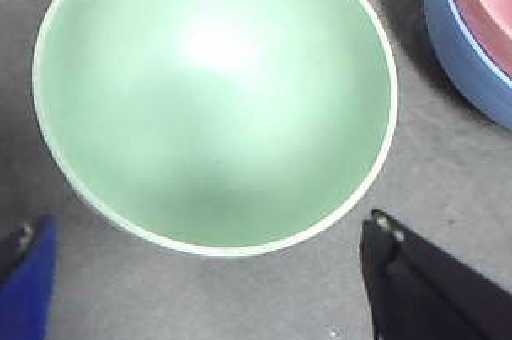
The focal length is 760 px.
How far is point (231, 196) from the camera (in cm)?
34.6
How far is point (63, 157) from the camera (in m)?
0.29
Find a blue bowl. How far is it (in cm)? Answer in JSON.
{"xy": [470, 66], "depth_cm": 34.2}
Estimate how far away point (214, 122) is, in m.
0.38
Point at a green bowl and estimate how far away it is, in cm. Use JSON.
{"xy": [216, 78], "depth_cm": 38.9}
